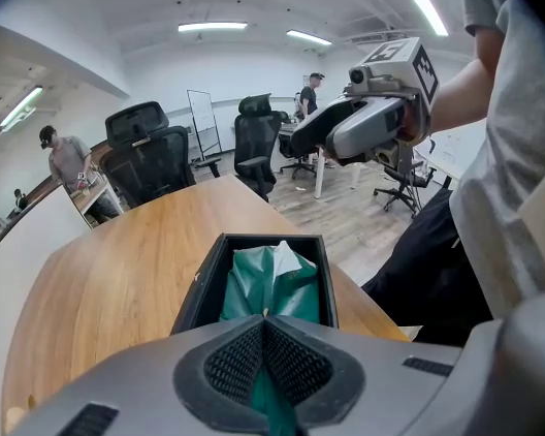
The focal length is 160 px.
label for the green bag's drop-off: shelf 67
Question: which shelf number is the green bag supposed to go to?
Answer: it's supposed to go to shelf 67.

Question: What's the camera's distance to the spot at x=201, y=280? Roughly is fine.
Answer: Looks like 140 millimetres.

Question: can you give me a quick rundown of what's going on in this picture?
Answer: a gripper is pointed at a black container with crumpled green material in it, sitting at the edge of a wooden table. someone in a grey shirt stands at the right next to another handheld gripper device. behind them is a bright office with black chairs, a whiteboard and a couple of people at other tables.

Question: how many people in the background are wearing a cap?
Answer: two people in the background are wearing caps.

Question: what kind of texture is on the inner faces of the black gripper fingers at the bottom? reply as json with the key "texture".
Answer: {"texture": "mesh-like grid"}

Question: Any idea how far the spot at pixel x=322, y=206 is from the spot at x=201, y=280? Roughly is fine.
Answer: About 1855 millimetres, straight-line.

